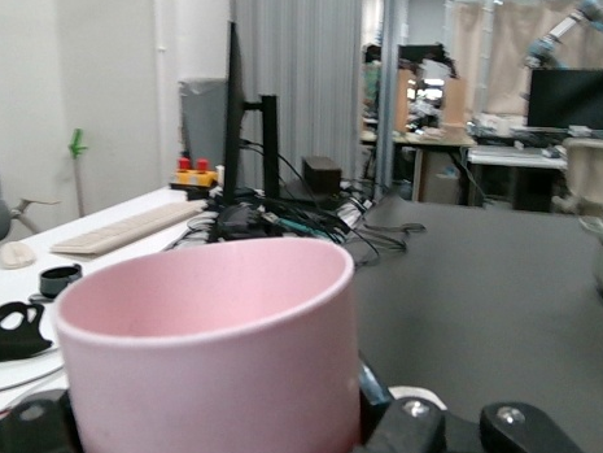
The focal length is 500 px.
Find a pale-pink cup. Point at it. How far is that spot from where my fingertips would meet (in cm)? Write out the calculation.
Where the fingertips would meet: pixel (237, 377), depth ≈ 16.4 cm
Pale-pink cup: pixel (210, 353), depth ≈ 8.9 cm
Forward = object depth - fingertip depth = 8.9 - 16.4 = -7.5 cm
Right of the fingertips ≈ 0.0 cm
Down from the fingertips ≈ -3.3 cm
Total distance = √(forward² + right² + down²) = √((-7.5)² + 0.0² + (-3.3)²) = 8.2 cm
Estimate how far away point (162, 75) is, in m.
2.416
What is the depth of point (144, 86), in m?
2.464
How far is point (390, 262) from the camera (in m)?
1.014
